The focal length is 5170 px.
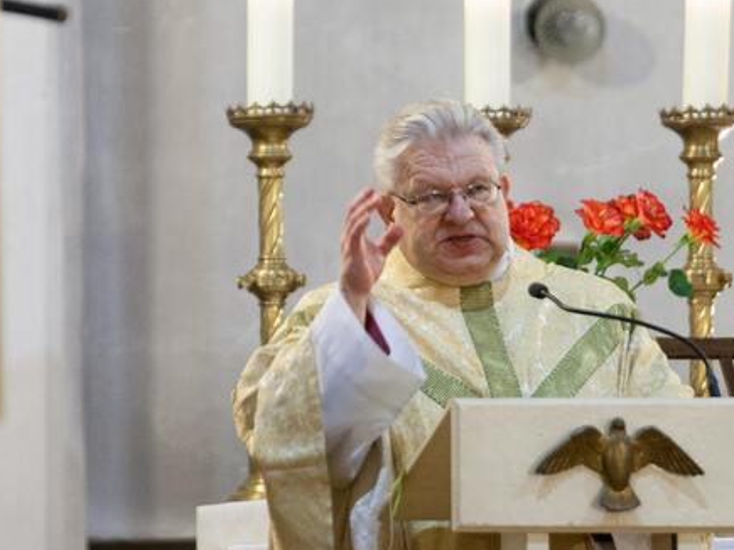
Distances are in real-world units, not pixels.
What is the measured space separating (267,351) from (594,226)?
2136 millimetres

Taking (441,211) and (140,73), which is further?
(140,73)

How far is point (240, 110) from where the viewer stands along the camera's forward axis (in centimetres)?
1062

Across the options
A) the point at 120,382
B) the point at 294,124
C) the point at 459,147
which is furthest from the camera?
the point at 120,382

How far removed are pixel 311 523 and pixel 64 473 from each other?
3473 mm

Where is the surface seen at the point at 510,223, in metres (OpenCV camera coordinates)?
(0.29, -0.10, 10.33)

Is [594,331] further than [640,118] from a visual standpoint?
No

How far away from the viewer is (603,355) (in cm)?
886

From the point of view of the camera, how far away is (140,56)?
12652 millimetres

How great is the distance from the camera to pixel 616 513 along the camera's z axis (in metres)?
7.10

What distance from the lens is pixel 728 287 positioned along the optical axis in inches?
493

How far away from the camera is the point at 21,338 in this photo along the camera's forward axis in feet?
36.4

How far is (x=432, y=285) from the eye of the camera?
9022mm

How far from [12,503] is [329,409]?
10.4 feet

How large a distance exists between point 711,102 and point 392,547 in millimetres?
3004

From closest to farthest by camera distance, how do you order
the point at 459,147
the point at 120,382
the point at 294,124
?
the point at 459,147 → the point at 294,124 → the point at 120,382

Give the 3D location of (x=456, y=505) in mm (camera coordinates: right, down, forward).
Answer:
(121, 311, 6992)

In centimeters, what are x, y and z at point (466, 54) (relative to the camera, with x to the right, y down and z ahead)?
(21, -47, 1101)

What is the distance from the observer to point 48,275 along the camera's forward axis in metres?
11.3

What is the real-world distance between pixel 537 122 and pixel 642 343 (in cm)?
425

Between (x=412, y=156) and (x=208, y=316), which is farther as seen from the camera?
(x=208, y=316)

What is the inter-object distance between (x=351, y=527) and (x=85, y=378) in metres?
4.47

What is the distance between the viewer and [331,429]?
8.00 m
